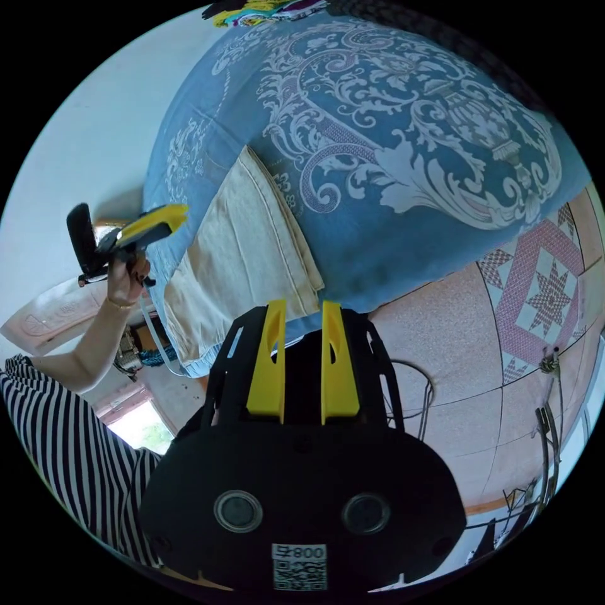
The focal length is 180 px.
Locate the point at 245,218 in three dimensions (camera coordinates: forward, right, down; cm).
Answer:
(26.9, -10.1, -14.9)

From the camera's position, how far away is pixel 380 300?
0.21 metres

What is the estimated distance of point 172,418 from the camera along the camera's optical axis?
221.4 cm

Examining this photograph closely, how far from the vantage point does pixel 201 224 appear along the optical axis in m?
0.36

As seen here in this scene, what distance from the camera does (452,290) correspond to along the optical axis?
1.968 feet

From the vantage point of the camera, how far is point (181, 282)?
1.683 feet

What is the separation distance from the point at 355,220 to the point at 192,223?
0.43m

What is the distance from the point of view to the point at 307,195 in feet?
0.66

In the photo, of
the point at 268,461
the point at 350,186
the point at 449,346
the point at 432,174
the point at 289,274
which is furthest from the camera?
the point at 449,346

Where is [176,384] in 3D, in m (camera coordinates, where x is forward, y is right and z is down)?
(2.463, -2.266, 1.344)

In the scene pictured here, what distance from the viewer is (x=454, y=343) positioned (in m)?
0.65

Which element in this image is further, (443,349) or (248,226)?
(443,349)

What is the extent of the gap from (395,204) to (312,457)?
0.20 metres

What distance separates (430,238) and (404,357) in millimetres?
838

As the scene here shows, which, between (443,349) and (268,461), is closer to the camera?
(268,461)

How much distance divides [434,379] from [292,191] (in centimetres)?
102.5

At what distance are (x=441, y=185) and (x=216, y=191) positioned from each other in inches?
15.28

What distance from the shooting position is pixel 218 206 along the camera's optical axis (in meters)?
0.30

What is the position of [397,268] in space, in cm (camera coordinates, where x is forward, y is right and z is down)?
(17.5, 10.0, -4.2)

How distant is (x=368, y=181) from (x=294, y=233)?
113 mm

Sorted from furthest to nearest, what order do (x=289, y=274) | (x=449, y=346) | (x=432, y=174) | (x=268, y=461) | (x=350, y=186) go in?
1. (x=449, y=346)
2. (x=289, y=274)
3. (x=350, y=186)
4. (x=432, y=174)
5. (x=268, y=461)

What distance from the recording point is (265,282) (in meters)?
0.29

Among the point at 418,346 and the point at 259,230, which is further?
the point at 418,346
